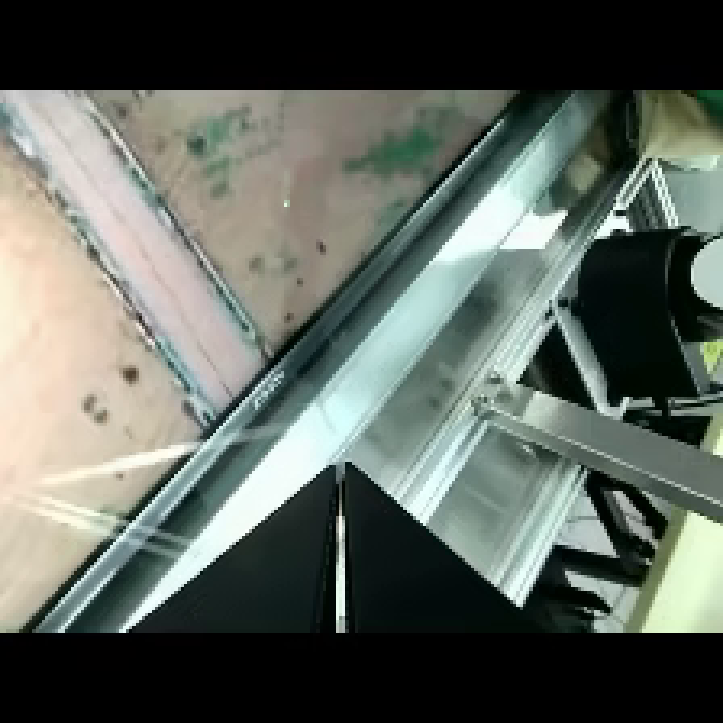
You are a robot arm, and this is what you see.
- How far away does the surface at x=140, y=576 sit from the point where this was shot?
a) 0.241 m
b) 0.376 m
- b) 0.376 m
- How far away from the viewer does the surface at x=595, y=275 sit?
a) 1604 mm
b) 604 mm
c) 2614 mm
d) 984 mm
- b) 604 mm
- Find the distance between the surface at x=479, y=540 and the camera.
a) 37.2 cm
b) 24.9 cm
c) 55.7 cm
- c) 55.7 cm
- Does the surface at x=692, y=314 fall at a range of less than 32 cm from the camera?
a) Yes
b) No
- b) No
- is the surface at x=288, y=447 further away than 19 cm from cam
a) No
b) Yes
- b) Yes
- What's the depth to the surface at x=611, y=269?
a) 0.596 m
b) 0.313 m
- a) 0.596 m
